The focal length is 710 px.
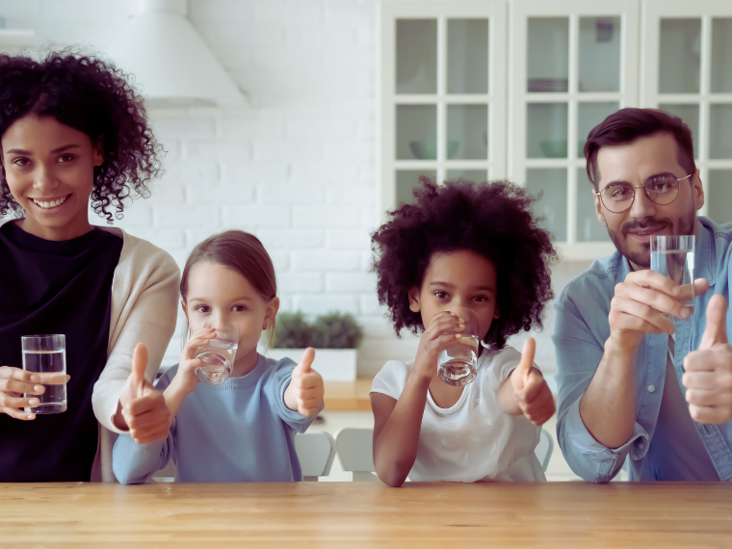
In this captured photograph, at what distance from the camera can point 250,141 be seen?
3298 mm

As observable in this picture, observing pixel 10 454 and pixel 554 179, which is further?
pixel 554 179

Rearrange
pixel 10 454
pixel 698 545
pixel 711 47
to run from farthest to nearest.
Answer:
pixel 711 47
pixel 10 454
pixel 698 545

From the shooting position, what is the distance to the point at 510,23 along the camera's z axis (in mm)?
2976

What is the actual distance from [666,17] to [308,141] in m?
1.62

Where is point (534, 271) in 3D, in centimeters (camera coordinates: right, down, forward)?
(36, -1, 153)

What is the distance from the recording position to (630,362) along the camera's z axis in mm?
1203

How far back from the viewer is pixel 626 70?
295 centimetres

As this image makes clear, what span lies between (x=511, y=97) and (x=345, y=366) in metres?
1.34

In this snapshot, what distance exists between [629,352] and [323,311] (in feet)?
7.19

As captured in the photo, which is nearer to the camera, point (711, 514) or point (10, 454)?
point (711, 514)

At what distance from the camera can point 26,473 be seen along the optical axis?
134cm

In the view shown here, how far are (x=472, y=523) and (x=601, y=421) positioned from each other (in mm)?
367

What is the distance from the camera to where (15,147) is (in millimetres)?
1360

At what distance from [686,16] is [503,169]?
38.3 inches

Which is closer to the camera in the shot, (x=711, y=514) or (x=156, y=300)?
(x=711, y=514)

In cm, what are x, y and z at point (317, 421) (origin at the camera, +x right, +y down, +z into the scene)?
(-19, 56, 272)

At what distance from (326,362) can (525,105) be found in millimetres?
1377

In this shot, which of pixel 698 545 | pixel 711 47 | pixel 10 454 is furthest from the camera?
pixel 711 47

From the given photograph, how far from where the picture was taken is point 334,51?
10.7ft

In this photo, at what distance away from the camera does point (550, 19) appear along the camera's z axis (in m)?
2.99

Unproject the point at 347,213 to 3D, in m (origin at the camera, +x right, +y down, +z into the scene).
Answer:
(-0.09, -0.29, 3.32)

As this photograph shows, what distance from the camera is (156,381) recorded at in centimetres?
146
